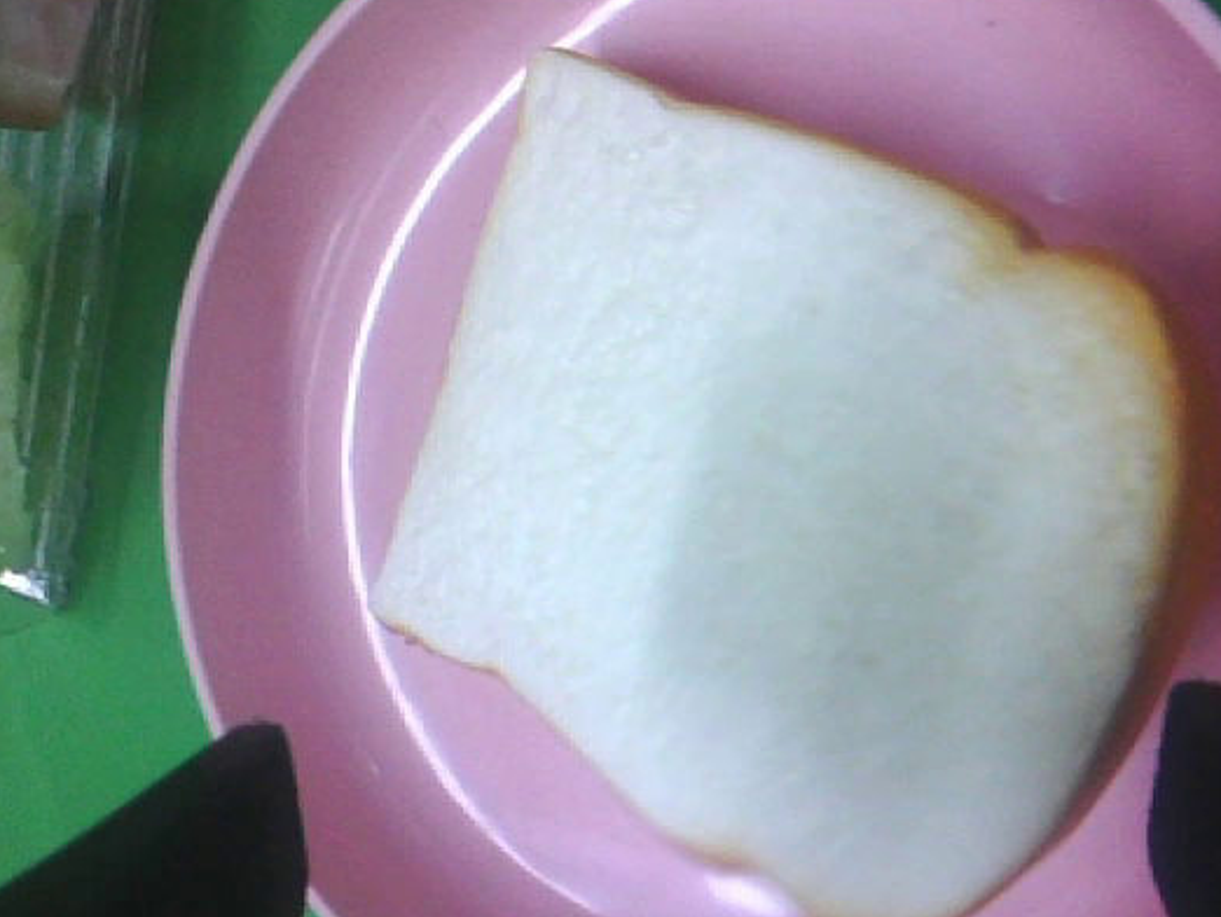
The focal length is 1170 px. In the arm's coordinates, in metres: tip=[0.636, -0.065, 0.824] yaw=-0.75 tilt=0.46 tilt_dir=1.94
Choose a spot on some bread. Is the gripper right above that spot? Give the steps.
Bread: at (801, 469)
Where the gripper would land: (860, 631)
Error right in the picture ≈ -0.011 m
Error up in the picture ≈ 0.024 m
Picture right, in the arm's axes = (cos(yaw), sin(yaw)) = (cos(-0.75), sin(-0.75)) = (0.732, -0.682)
Picture up, in the arm's axes = (-sin(yaw), cos(yaw)) = (0.682, 0.732)
Move = error right * picture right + error up * picture up = -0.011 * (0.732, -0.682) + 0.024 * (0.682, 0.732) = (0.008, 0.025) m
Target = tip + move = (0.636, -0.065) + (0.008, 0.025) = (0.644, -0.040) m
Length of the move = sqrt(0.008^2 + 0.025^2) = 0.026 m
Lined up (within 0.02 m)? 0.026 >= 0.02, so no
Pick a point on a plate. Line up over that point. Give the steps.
Plate: at (1081, 94)
Where the gripper would land: (860, 631)
Error right in the picture ≈ 0.024 m
Error up in the picture ≈ 0.078 m
Picture right, in the arm's axes = (cos(yaw), sin(yaw)) = (cos(-0.75), sin(-0.75)) = (0.732, -0.682)
Picture up, in the arm's axes = (-sin(yaw), cos(yaw)) = (0.682, 0.732)
Move = error right * picture right + error up * picture up = 0.024 * (0.732, -0.682) + 0.078 * (0.682, 0.732) = (0.071, 0.041) m
Target = tip + move = (0.636, -0.065) + (0.071, 0.041) = (0.707, -0.024) m
Length of the move = sqrt(0.071^2 + 0.041^2) = 0.082 m
Lined up before the move (within 0.02 m)? 0.082 >= 0.02, so no
